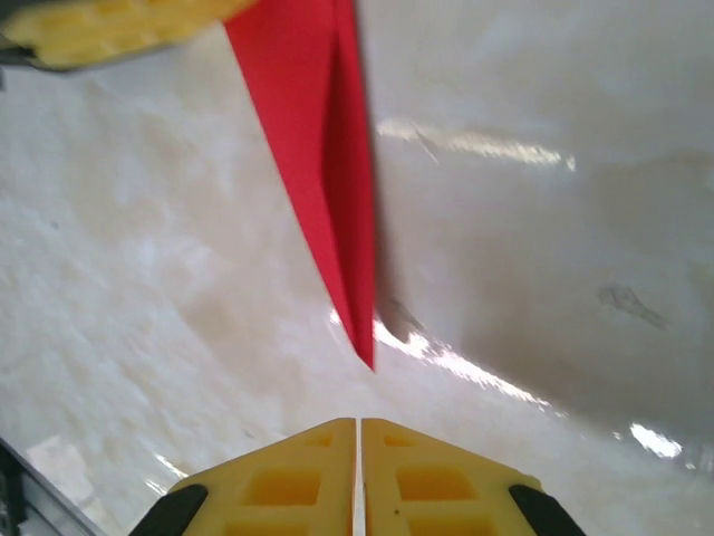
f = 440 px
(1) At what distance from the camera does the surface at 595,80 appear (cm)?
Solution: 8.2 centimetres.
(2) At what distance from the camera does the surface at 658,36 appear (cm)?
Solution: 7.6 centimetres.
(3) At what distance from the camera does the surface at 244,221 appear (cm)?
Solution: 13.8 centimetres.
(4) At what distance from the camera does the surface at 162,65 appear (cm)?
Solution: 14.2 centimetres.
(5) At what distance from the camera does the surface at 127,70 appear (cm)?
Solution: 15.1 centimetres.
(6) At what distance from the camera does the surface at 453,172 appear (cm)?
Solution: 10.0 centimetres.
